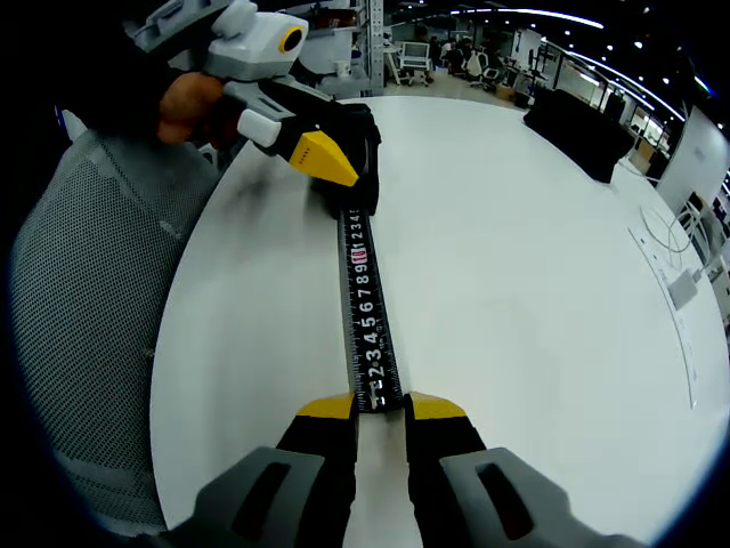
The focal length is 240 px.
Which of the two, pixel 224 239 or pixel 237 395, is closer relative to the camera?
pixel 237 395

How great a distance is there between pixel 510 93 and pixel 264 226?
15.868 ft

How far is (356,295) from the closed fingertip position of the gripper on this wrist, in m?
0.059

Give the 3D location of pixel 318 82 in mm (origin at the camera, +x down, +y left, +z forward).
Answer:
(-841, 235, 756)

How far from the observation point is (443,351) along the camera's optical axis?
0.454ft

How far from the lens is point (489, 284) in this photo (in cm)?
16.2

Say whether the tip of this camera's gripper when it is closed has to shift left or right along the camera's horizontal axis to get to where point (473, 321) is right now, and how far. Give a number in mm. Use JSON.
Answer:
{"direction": "right", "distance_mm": 61}

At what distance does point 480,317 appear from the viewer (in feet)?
0.488

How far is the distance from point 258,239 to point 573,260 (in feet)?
0.962

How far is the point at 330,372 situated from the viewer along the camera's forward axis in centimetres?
13.3

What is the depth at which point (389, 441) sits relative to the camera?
0.111 m

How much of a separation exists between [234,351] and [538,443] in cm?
20.9

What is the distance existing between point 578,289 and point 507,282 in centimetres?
8.0

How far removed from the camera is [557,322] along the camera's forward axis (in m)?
0.142

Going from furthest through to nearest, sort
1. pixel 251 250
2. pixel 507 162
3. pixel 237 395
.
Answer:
pixel 507 162 > pixel 251 250 > pixel 237 395

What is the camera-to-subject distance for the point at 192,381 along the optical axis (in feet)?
0.412

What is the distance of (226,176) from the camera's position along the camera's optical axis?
268 millimetres

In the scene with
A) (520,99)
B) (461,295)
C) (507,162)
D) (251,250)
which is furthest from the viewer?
(520,99)

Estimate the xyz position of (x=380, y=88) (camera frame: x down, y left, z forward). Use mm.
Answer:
(-767, -25, 745)

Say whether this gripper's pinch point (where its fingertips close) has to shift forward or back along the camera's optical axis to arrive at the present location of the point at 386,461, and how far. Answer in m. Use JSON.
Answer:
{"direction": "back", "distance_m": 0.021}

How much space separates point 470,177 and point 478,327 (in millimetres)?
176

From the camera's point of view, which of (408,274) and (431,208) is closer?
(408,274)

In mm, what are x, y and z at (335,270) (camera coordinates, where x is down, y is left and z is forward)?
(-7, 28, 173)

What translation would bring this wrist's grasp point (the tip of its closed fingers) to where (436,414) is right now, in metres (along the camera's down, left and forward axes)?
(-0.009, -0.020, -0.043)

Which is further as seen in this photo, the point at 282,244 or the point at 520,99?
the point at 520,99

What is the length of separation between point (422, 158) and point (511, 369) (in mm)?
243

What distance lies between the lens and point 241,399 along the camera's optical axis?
0.402 feet
